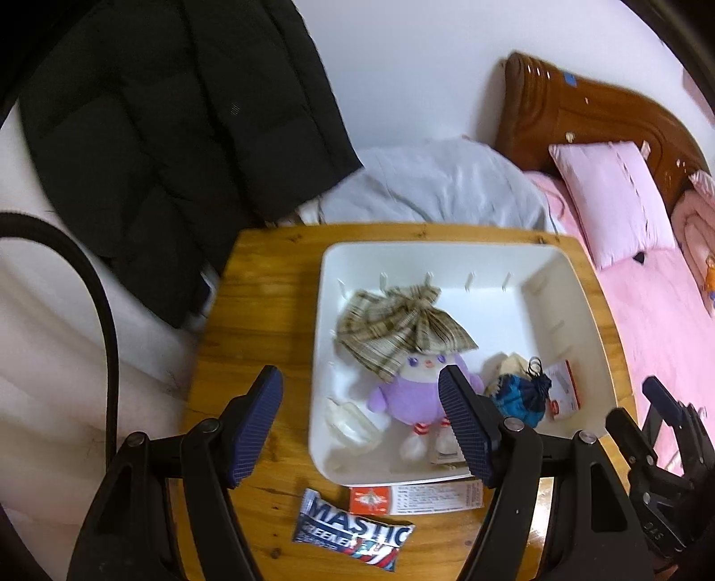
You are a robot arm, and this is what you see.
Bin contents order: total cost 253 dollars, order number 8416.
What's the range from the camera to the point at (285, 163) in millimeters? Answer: Approx. 329 mm
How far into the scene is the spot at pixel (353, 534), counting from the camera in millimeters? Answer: Approx. 190 mm
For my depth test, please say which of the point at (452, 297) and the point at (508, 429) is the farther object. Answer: The point at (452, 297)
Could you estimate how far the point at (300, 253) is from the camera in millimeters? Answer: Approx. 392 mm
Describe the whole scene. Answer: A white bin holding a purple plush toy, a plaid bow and a few other small items sits on a wooden table, with two packages lying in front of it. Behind the table are a bed with pink bedding and a brown headboard, and a black puffy jacket hangs at the upper left. Black gripper parts reach in from the bottom and right edges.
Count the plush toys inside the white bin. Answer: There is one plush toy in the bin.
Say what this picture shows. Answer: The picture shows black grippers near a white bin of assorted items on a wooden table in a bedroom.
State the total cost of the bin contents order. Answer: 253 dollars
